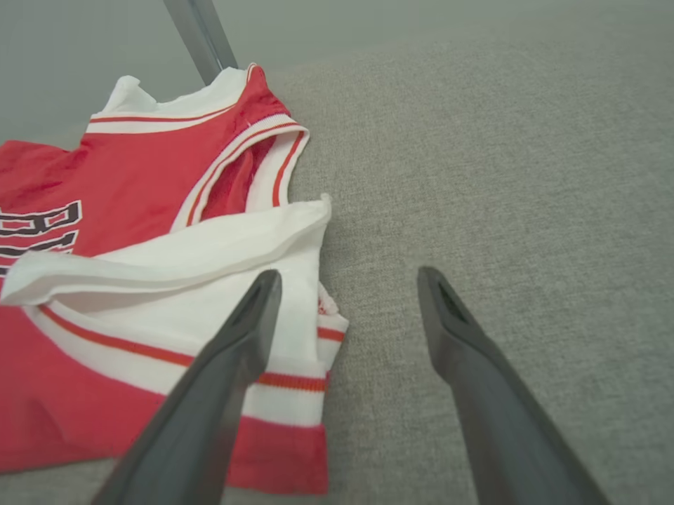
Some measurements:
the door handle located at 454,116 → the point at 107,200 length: can't see any door handle
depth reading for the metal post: 0.594 meters
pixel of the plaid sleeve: not in this picture
